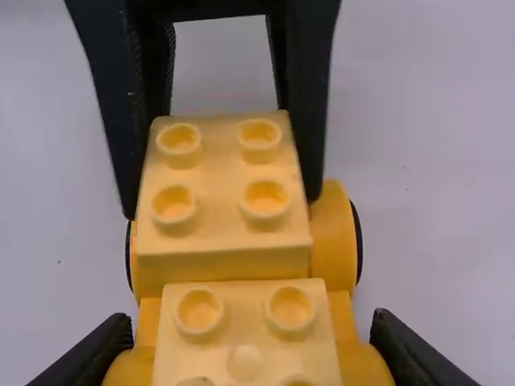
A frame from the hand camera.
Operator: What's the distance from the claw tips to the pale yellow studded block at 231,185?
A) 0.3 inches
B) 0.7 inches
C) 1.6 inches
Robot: C
